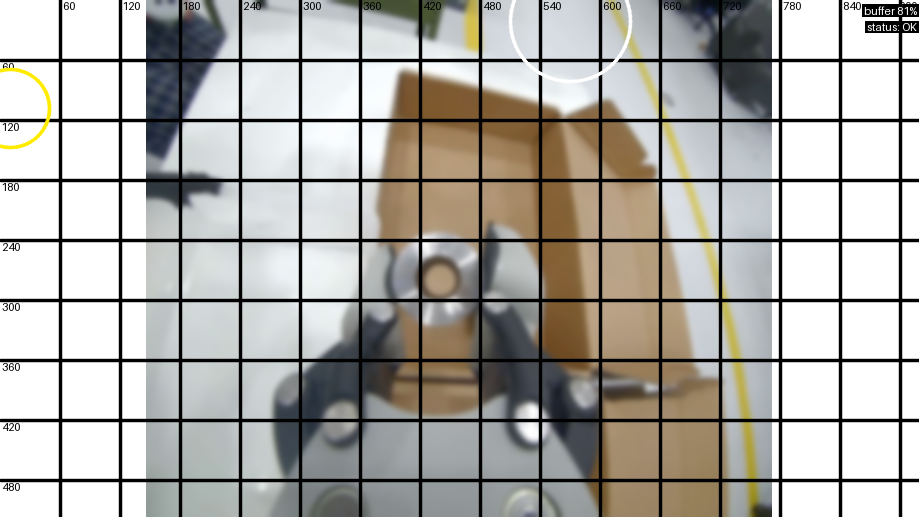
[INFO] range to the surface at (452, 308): 109 mm
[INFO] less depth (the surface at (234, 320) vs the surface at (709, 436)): The surface at (234, 320)
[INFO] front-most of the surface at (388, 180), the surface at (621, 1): The surface at (388, 180)
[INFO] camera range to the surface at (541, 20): 1641 mm
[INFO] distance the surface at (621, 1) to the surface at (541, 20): 1453 mm
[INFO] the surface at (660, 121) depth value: 1711 mm
